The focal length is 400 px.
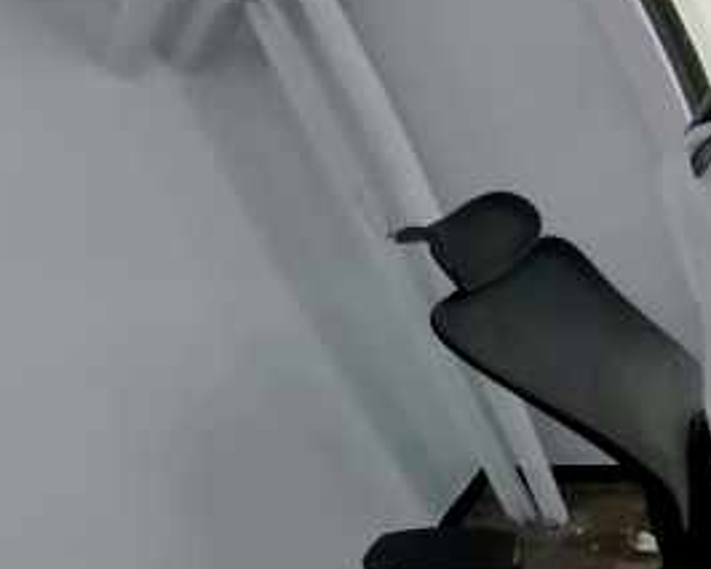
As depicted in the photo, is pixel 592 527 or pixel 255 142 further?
pixel 255 142

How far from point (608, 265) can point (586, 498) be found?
2.948ft

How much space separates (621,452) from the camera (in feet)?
1.479

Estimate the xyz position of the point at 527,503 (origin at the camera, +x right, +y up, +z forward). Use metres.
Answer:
(0.600, -0.767, 1.197)

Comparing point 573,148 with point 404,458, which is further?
point 404,458

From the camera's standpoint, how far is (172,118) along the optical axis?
1.374 m

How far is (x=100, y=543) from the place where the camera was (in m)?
0.833

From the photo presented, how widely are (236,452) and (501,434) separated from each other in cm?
83.6

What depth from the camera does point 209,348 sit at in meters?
1.188

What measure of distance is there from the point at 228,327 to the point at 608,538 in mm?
1433

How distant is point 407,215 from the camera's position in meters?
1.112

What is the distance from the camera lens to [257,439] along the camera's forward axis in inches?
45.68

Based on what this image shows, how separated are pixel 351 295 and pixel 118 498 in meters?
0.979

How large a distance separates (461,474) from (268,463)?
0.853 m

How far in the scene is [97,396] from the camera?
0.980 metres

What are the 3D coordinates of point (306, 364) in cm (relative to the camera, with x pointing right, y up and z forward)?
(-16.6, -25.4, 133.6)

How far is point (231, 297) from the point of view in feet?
4.200

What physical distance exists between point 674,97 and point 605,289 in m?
0.478

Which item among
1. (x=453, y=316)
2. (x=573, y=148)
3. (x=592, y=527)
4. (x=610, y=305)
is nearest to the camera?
(x=453, y=316)

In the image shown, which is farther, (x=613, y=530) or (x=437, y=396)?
(x=437, y=396)

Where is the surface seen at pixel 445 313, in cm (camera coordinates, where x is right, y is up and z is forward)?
(12.7, -3.9, 58.1)

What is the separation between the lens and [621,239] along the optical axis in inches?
35.47

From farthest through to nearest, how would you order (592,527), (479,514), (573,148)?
(479,514)
(592,527)
(573,148)
